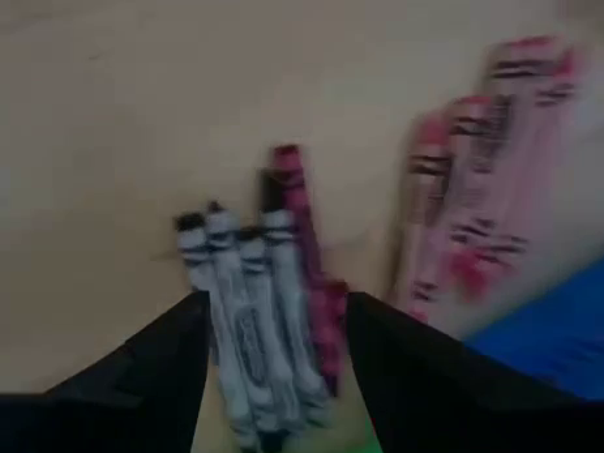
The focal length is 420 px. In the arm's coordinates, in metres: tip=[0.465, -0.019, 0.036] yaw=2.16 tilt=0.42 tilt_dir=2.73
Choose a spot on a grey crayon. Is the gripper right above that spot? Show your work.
Grey crayon: at (249, 235)
Going straight down, the gripper lands at: (243, 287)
Offset right in the picture: about 0.003 m
Offset up in the picture: about 0.016 m
Picture right, in the arm's axes = (cos(yaw), sin(yaw)) = (cos(2.16), sin(2.16)) = (-0.556, 0.831)
Picture up, in the arm's axes = (-sin(yaw), cos(yaw)) = (-0.831, -0.556)
Move = offset right * picture right + offset up * picture up = 0.003 * (-0.556, 0.831) + 0.016 * (-0.831, -0.556) = (-0.015, -0.006) m
Goal = tip + move = (0.465, -0.019) + (-0.015, -0.006) = (0.450, -0.025) m
Length of the move = sqrt((-0.015)^2 + (-0.006)^2) = 0.016 m
Lined up (within 0.02 m)? 0.016 < 0.02, so yes
